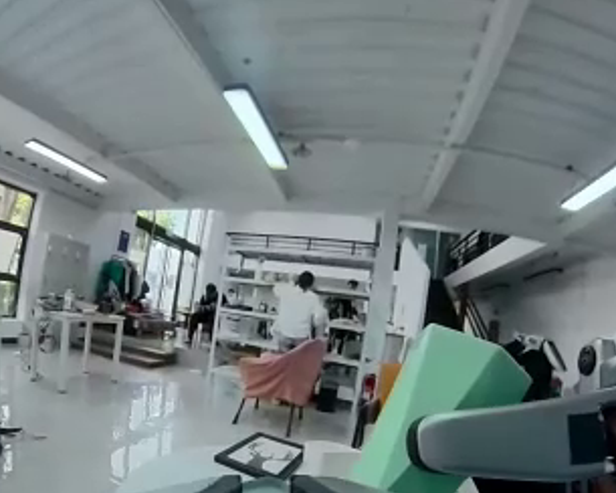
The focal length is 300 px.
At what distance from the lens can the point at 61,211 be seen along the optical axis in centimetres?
415.0

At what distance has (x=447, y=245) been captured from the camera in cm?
702.4

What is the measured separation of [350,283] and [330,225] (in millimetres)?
1574

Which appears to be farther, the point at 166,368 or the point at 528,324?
the point at 528,324

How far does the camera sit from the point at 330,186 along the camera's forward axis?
14.325 feet

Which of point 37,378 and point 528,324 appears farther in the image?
point 528,324

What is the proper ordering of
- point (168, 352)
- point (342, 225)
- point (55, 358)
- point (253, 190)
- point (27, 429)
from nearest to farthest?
point (27, 429), point (55, 358), point (168, 352), point (253, 190), point (342, 225)

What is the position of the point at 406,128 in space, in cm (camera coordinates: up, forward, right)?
(113.2, 292.2, 93.1)

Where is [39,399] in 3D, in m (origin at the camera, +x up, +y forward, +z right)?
(-1.172, 1.771, -2.279)

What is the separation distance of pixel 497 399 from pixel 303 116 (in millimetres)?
3129

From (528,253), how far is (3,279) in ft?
27.697

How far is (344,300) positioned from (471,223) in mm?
2079

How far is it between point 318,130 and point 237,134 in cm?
85.7

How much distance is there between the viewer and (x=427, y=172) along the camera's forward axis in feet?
11.840

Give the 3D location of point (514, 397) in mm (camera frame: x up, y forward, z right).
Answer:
(-64, 121, 100)

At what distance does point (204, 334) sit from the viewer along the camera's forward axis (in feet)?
15.395

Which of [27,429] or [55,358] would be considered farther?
[55,358]

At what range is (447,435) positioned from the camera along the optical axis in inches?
3.94

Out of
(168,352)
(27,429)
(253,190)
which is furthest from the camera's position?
(253,190)

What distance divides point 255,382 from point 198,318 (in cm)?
259.1

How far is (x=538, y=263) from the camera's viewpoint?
16.454 ft

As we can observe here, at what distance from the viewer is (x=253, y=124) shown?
2.519m

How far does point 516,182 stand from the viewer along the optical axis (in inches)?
131.92
